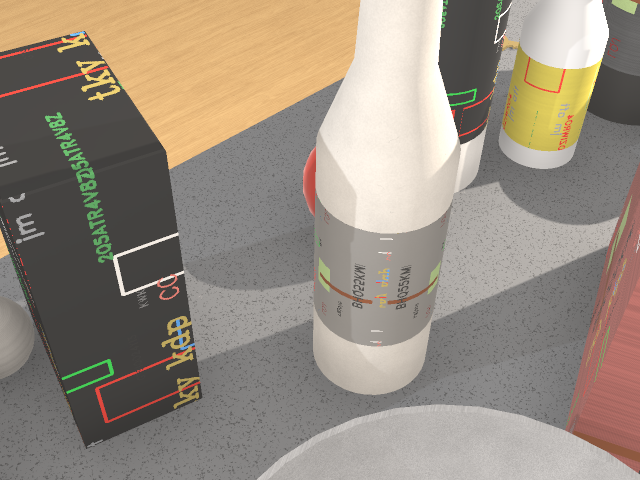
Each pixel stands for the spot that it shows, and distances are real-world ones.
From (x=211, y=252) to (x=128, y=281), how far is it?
153mm

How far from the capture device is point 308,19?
217.3 centimetres

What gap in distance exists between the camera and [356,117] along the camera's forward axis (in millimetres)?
317

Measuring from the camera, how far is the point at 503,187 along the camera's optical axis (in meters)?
0.54

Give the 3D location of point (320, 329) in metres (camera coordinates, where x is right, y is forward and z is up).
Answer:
(0.000, 0.410, -0.044)

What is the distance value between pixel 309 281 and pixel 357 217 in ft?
0.47

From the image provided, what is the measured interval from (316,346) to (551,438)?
5.41 inches

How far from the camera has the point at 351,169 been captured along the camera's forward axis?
12.81 inches

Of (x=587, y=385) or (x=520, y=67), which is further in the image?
(x=520, y=67)

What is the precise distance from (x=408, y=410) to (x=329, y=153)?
107 millimetres

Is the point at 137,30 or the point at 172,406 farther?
the point at 137,30

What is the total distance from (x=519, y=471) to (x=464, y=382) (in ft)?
0.30

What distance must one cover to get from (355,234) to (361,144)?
0.141ft

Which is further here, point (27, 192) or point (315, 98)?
point (315, 98)

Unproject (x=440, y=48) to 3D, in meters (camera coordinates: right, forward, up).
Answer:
(0.065, 0.451, 0.104)

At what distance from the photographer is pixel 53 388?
1.384 ft

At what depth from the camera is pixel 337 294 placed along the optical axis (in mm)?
378

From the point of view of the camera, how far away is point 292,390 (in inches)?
16.67

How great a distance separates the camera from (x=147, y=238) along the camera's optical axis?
329 mm

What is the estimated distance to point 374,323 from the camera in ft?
1.25

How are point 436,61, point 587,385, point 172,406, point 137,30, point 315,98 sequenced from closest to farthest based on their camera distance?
point 436,61, point 587,385, point 172,406, point 315,98, point 137,30

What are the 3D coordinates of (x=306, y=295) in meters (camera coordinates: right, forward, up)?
(-0.008, 0.469, -0.031)

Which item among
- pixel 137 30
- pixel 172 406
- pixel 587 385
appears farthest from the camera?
pixel 137 30
